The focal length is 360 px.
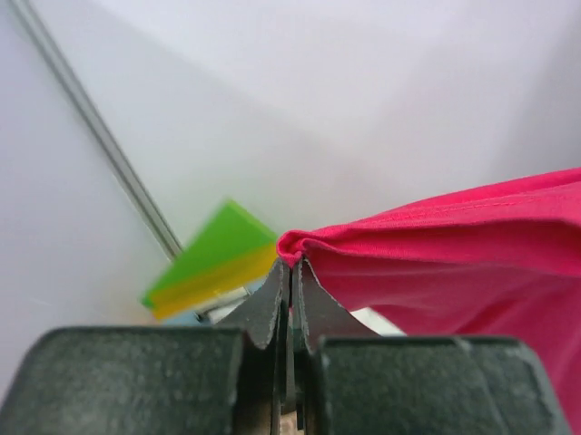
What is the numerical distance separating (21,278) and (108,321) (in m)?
0.153

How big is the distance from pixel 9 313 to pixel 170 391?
1.569ft

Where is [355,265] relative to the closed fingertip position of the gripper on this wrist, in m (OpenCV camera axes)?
(0.026, 0.000, -0.007)

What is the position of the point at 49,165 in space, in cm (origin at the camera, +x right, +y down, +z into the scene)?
(-37.6, -8.2, 53.7)

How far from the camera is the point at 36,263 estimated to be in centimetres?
44.6

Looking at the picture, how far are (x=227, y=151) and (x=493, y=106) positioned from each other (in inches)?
21.93

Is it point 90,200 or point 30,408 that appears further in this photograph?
point 90,200

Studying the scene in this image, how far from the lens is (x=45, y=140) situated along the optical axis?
54.9 cm

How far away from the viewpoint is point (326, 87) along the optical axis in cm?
68.0

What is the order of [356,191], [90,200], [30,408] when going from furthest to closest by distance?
[356,191]
[90,200]
[30,408]

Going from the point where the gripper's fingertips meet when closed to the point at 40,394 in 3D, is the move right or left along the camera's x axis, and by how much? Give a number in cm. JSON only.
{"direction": "left", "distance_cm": 2.0}

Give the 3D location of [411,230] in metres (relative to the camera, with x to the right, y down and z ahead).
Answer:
(0.042, 0.004, 0.128)

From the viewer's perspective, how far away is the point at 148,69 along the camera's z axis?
0.637 m

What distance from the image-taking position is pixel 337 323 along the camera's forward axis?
0.079 m

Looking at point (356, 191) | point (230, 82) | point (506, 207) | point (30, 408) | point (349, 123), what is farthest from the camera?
point (356, 191)

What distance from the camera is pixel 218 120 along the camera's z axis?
0.690 meters

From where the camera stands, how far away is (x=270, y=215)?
2.623 feet

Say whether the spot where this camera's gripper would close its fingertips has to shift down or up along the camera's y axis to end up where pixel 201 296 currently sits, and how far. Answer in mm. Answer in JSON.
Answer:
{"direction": "down", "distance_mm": 105}

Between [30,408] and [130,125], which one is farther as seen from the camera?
[130,125]

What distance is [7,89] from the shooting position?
512mm

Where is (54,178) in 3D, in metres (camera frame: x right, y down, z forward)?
(-0.367, -0.061, 0.534)

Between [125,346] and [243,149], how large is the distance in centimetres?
71.1

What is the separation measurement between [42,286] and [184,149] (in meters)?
0.363

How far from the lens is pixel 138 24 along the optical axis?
60.4 centimetres

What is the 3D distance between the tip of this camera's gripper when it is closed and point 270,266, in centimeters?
41.7

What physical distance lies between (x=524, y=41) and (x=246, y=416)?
0.855 metres
